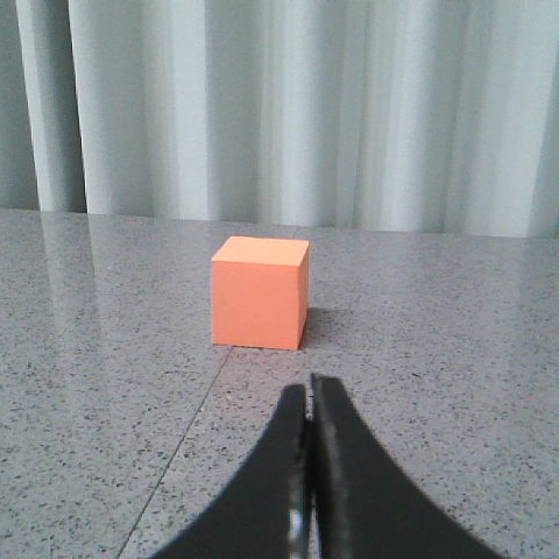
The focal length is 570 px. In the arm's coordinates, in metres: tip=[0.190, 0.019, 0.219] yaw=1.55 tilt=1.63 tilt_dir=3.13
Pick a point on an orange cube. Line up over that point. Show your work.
Orange cube: pixel (261, 291)
Where the gripper would land: below the image
Error right in the image ≈ -0.033 m
Error up in the image ≈ 0.260 m
Image right, in the arm's axes = (cos(yaw), sin(yaw)) = (cos(1.55), sin(1.55)) = (0.021, 1.000)
Image up, in the arm's axes = (-sin(yaw), cos(yaw)) = (-1.000, 0.021)
Move = error right × image right + error up × image up = -0.033 × (0.021, 1.000) + 0.260 × (-1.000, 0.021) = (-0.261, -0.028) m
New position = tip + move = (0.190, 0.019) + (-0.261, -0.028) = (-0.071, -0.009) m
Distance to move = √((-0.261)² + (-0.028)²) = 0.262 m
Lined up to begin with (within 0.02 m)? 0.262 ≥ 0.02, so no
